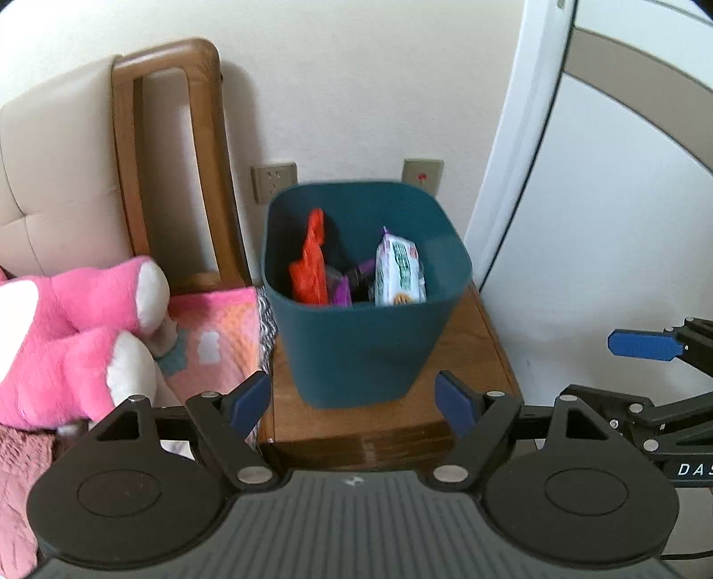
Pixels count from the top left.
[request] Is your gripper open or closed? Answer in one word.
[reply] Open
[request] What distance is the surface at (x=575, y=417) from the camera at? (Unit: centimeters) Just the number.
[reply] 7.7
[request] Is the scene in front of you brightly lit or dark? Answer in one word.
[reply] Bright
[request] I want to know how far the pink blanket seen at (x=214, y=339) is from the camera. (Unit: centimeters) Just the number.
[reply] 56.7
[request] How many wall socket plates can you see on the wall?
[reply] Two socket plates
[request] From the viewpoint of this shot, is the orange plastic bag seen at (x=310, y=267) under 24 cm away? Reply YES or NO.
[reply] NO.
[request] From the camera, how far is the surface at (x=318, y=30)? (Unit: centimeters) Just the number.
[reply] 39.5
